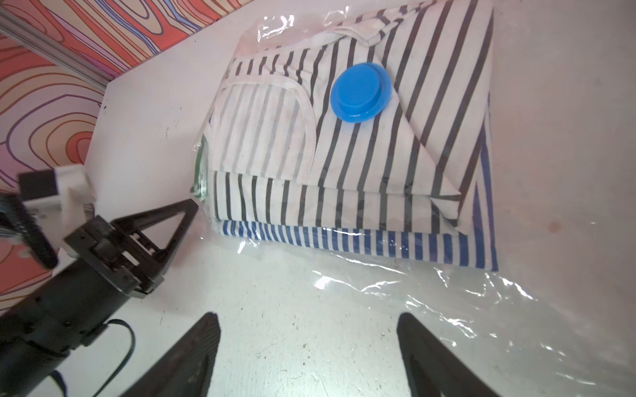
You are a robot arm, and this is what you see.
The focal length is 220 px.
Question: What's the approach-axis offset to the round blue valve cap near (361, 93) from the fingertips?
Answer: 140 millimeters

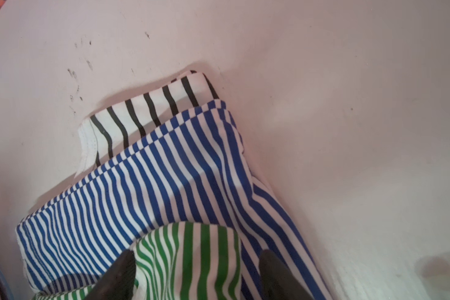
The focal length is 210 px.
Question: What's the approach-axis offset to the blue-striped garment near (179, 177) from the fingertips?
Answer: 65 millimeters

